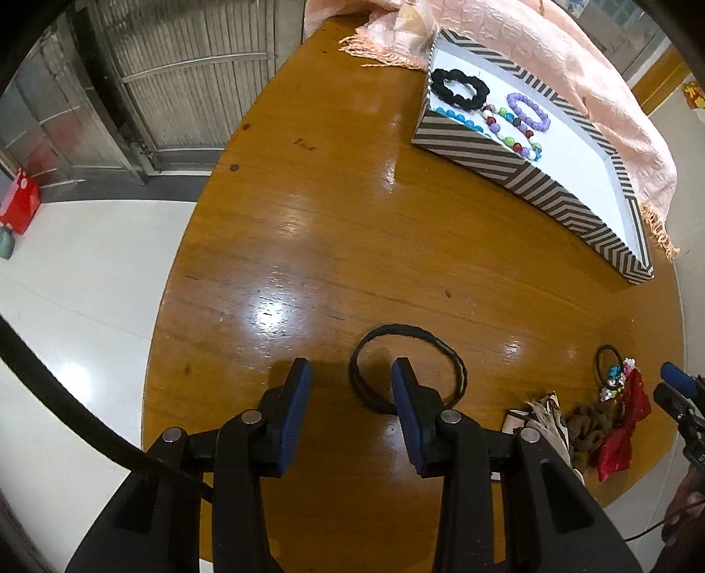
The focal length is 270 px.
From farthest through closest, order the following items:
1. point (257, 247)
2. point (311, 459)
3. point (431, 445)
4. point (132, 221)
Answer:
point (132, 221), point (257, 247), point (311, 459), point (431, 445)

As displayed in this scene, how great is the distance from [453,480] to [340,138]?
19.6 cm

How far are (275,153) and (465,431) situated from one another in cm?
18.2

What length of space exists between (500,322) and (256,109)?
0.235 meters

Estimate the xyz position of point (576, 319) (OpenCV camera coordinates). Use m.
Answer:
(0.182, 0.020, 0.165)

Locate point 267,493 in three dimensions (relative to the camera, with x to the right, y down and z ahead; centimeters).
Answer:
(-4.5, 10.3, 10.8)

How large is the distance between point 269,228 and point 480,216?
140 millimetres

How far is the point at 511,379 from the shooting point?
5.64 inches

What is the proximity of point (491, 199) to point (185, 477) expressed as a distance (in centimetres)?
22.9

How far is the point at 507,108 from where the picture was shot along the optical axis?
0.697 ft

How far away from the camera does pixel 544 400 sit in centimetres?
13.4

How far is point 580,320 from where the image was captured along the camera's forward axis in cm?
16.5

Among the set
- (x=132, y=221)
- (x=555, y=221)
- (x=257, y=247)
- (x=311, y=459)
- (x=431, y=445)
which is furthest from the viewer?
(x=132, y=221)

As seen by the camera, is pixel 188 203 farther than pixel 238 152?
Yes

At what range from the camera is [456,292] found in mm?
151

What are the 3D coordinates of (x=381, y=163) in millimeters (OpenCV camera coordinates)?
(19, -88, 166)

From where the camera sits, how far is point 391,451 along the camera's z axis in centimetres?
12.4

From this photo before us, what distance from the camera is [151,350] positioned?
11.7cm

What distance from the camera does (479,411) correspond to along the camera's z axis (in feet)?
0.445

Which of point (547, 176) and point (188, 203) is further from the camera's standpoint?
point (188, 203)

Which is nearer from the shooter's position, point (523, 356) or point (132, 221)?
point (523, 356)

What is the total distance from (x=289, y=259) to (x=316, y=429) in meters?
0.089

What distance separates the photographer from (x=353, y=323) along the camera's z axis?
138mm
